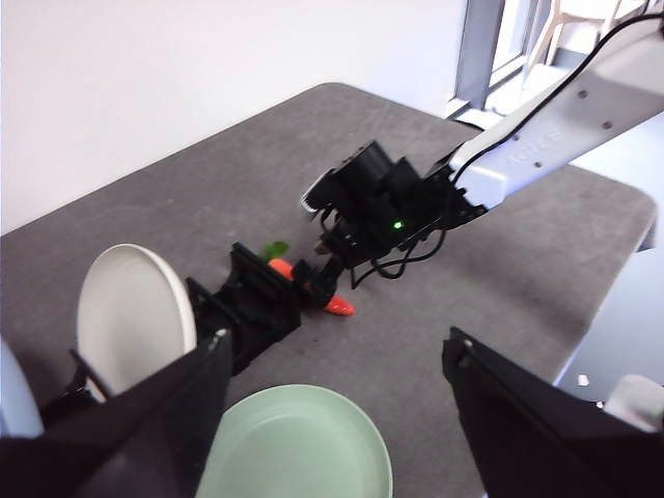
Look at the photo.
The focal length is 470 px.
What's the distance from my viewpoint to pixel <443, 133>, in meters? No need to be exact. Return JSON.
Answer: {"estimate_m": 0.97}
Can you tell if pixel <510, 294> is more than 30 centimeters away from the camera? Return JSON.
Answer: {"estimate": true}
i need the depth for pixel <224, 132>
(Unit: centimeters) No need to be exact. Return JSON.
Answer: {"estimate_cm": 98}
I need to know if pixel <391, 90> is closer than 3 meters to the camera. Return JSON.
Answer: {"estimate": true}
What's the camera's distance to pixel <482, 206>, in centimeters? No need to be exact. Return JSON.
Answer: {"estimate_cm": 47}
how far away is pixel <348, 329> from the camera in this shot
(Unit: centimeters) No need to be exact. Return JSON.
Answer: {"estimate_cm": 61}
